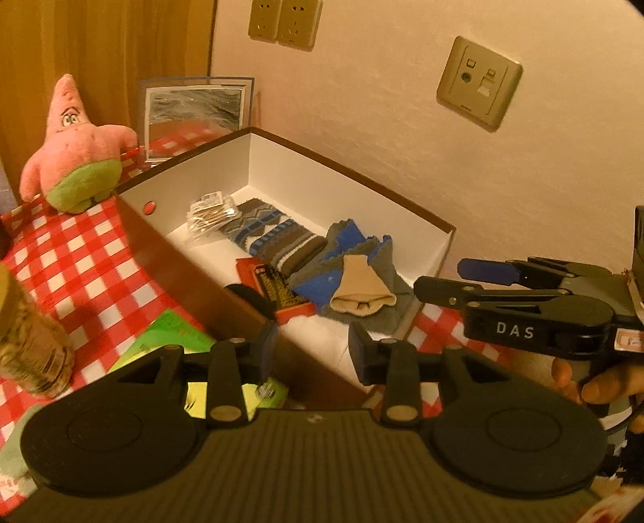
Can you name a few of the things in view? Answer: Plush toy, open box, gloves, jar, picture frame
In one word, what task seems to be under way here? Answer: Packing
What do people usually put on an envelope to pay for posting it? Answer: A postage stamp
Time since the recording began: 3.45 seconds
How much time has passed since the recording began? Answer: 3.45 seconds have passed since the recording began.
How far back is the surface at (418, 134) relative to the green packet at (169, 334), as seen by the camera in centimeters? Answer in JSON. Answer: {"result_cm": 12.0}
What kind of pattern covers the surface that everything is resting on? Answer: Red and white checks
